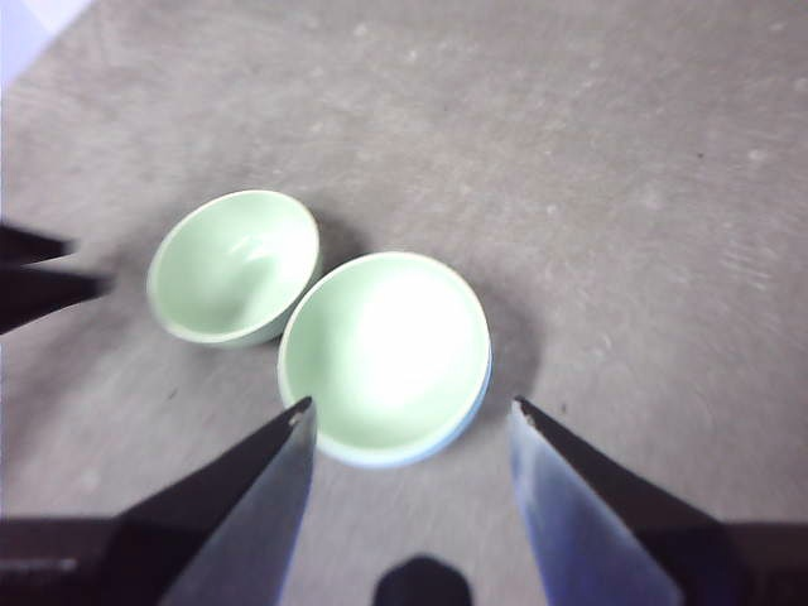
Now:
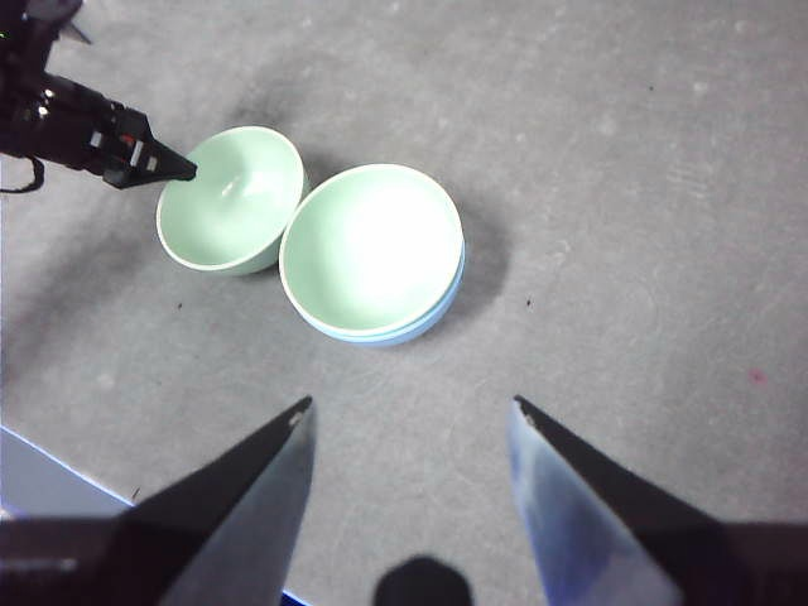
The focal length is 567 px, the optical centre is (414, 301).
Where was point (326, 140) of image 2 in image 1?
[337, 206]
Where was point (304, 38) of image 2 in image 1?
[315, 89]
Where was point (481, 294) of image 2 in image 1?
[509, 396]
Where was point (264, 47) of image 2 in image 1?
[272, 98]
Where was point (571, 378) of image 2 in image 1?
hidden
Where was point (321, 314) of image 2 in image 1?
[326, 428]
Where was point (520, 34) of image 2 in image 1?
[550, 89]
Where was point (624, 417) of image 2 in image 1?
hidden
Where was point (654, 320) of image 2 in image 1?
[713, 438]
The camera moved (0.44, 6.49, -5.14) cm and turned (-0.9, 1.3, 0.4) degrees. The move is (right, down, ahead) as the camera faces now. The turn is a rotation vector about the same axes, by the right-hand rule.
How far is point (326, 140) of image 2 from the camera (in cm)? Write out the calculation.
In image 1: (337, 206)
Lens distortion: small
With the camera's turn undone = (337, 206) rotated by (0.9, -1.3, -0.4) degrees = (323, 197)
Shift in y = 197 − 140 = 57 px
Pixels from centre = 197 − 301 = -104 px
Depth = (focal length × move down − pixels from centre × move ahead) / shift = (567 × 6.49 − (-104) × (-5.14)) / 57 = (3679.83 − 534.56) / 57 = 3145.27 / 57 = 55.2 cm
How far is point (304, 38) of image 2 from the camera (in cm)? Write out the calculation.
In image 1: (315, 89)
Lens distortion: small
With the camera's turn undone = (315, 89) rotated by (0.9, -1.3, -0.4) degrees = (300, 79)
Shift in y = 79 − 38 = 41 px
Pixels from centre = 79 − 301 = -222 px
Depth = (focal length × move down − pixels from centre × move ahead) / shift = (567 × 6.49 − (-222) × (-5.14)) / 41 = (3679.83 − 1141.08) / 41 = 2538.75 / 41 = 61.9 cm
